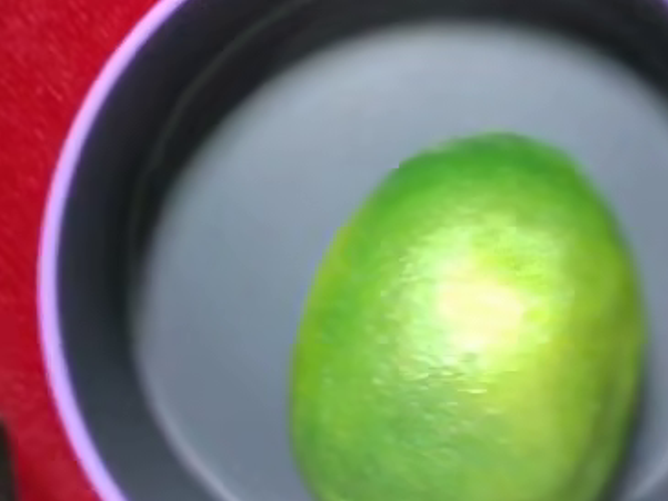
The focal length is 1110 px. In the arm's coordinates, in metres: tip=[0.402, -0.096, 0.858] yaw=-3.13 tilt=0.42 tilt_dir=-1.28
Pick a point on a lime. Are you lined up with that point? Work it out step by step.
Lime: at (463, 351)
Where the gripper would land: (452, 383)
Offset right in the image ≈ 0.002 m
Offset up in the image ≈ 0.005 m
Image right, in the arm's axes = (cos(yaw), sin(yaw)) = (cos(-3.13), sin(-3.13)) = (-1.000, -0.012)
Image up, in the arm's axes = (-sin(yaw), cos(yaw)) = (0.012, -1.000)
Move = offset right * image right + offset up * image up = 0.002 * (-1.000, -0.012) + 0.005 * (0.012, -1.000) = (-0.002, -0.005) m
Target = tip + move = (0.402, -0.096) + (-0.002, -0.005) = (0.400, -0.101) m
Distance to move = sqrt((-0.002)^2 + (-0.005)^2) = 0.005 m
Lined up (within 0.02 m)? 0.005 < 0.02, so yes
